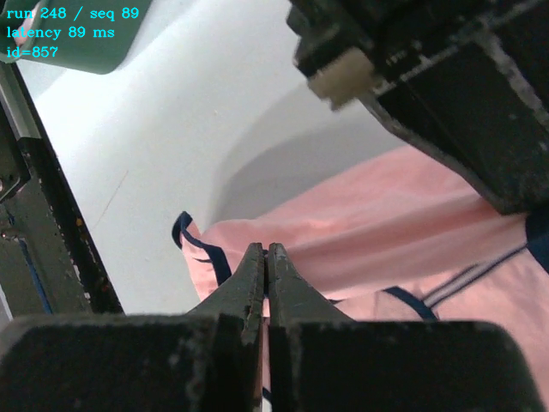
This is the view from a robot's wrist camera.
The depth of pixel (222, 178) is 11.0 inches.
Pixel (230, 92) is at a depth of 10.6 inches.
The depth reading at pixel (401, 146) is 8.9 inches.
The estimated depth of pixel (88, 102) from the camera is 13.0 inches.
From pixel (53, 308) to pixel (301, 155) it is 11.8 inches.
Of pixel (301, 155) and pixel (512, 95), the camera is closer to pixel (512, 95).
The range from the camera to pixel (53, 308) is 14.4 inches.
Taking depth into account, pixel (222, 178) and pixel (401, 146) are 5.1 inches apart.
